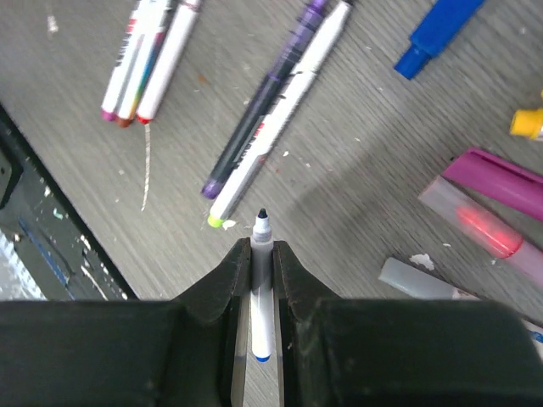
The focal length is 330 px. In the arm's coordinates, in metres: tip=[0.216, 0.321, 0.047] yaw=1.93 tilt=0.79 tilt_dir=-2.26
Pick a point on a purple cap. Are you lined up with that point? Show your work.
Purple cap: pixel (478, 170)
Where the gripper would land if lowered straight down: (292, 228)
Error right in the image: about 0.081 m
Error up in the image: about 0.037 m
Image right, in the arm's axes = (cos(yaw), sin(yaw)) = (cos(1.93), sin(1.93)) = (-0.352, 0.936)
Image up, in the arm's axes = (-sin(yaw), cos(yaw)) = (-0.936, -0.352)
Move = error right * image right + error up * image up = 0.081 * (-0.352, 0.936) + 0.037 * (-0.936, -0.352) = (-0.063, 0.063) m
Goal = tip + move = (0.216, 0.321) + (-0.063, 0.063) = (0.153, 0.384) m
Length of the move = sqrt((-0.063)^2 + 0.063^2) = 0.089 m
Lined up (within 0.02 m)? 0.089 >= 0.02, so no
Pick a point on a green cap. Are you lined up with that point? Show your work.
Green cap: pixel (215, 222)
Where the gripper would land if lowered straight down: (292, 228)
Error right in the image: about -0.045 m
Error up in the image: about 0.000 m
Image right, in the arm's axes = (cos(yaw), sin(yaw)) = (cos(1.93), sin(1.93)) = (-0.352, 0.936)
Image up, in the arm's axes = (-sin(yaw), cos(yaw)) = (-0.936, -0.352)
Move = error right * image right + error up * image up = -0.045 * (-0.352, 0.936) + 0.000 * (-0.936, -0.352) = (0.016, -0.042) m
Goal = tip + move = (0.216, 0.321) + (0.016, -0.042) = (0.232, 0.279) m
Length of the move = sqrt(0.016^2 + (-0.042)^2) = 0.045 m
Lined up (within 0.02 m)? 0.045 >= 0.02, so no
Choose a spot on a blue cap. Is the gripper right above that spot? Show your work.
Blue cap: pixel (447, 16)
Where the gripper would land if lowered straight down: (292, 228)
Error right in the image: about 0.065 m
Error up in the image: about 0.091 m
Image right, in the arm's axes = (cos(yaw), sin(yaw)) = (cos(1.93), sin(1.93)) = (-0.352, 0.936)
Image up, in the arm's axes = (-sin(yaw), cos(yaw)) = (-0.936, -0.352)
Move = error right * image right + error up * image up = 0.065 * (-0.352, 0.936) + 0.091 * (-0.936, -0.352) = (-0.108, 0.029) m
Goal = tip + move = (0.216, 0.321) + (-0.108, 0.029) = (0.108, 0.350) m
Length of the move = sqrt((-0.108)^2 + 0.029^2) = 0.112 m
Lined up (within 0.02 m)? 0.112 >= 0.02, so no
